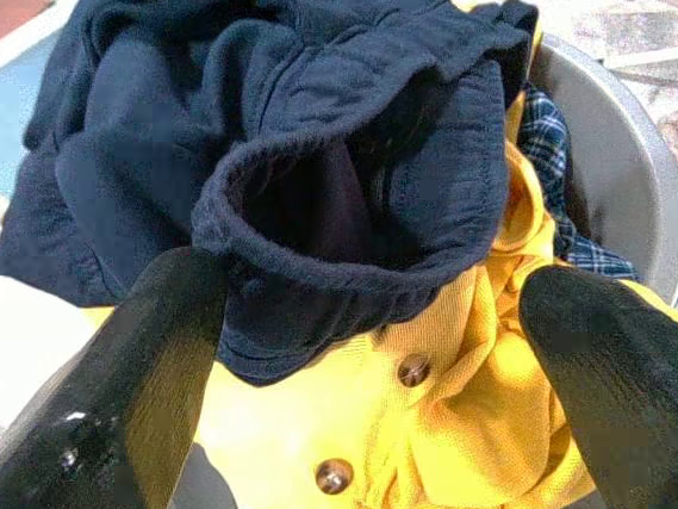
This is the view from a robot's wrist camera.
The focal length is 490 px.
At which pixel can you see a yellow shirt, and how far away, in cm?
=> (439, 448), 16 centimetres
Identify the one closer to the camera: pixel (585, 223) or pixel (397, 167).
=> pixel (397, 167)
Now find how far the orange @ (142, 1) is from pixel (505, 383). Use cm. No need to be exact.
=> no orange in view
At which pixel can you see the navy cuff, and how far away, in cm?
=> (321, 209), 13 centimetres
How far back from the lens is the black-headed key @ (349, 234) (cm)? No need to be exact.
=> no black-headed key in this image
